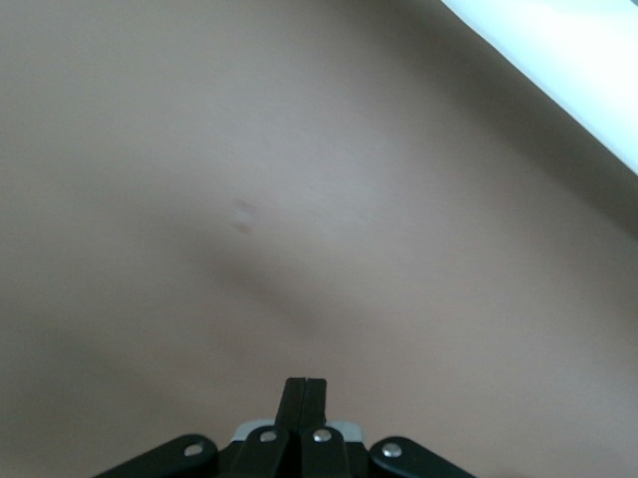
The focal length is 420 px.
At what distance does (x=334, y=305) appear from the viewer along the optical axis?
1.401ft

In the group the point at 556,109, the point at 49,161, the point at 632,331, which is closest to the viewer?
the point at 49,161

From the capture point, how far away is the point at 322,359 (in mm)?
432

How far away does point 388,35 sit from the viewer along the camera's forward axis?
403mm

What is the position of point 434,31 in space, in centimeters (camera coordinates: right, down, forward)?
(11.2, -20.2, 40.6)

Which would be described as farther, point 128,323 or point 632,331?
point 632,331

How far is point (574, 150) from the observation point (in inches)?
16.77

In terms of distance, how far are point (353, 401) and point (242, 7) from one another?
15.82 inches

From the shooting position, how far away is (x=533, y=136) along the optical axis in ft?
1.384

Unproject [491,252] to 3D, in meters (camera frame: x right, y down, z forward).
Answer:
(0.179, 0.014, 0.431)

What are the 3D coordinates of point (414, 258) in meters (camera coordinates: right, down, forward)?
(0.098, 0.020, 0.427)

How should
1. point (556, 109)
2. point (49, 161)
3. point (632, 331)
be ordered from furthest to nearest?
point (632, 331) → point (556, 109) → point (49, 161)

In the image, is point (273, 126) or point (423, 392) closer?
point (273, 126)

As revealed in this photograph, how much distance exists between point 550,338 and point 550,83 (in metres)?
0.266

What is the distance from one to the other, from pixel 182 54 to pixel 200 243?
0.175 m

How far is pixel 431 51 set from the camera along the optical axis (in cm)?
40.7

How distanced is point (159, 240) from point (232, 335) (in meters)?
0.118

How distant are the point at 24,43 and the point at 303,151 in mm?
264

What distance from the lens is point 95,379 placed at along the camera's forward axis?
41.8cm

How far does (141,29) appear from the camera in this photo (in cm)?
38.7

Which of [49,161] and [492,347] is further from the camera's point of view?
[492,347]

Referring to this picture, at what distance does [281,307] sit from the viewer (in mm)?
423

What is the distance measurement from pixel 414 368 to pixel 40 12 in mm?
487
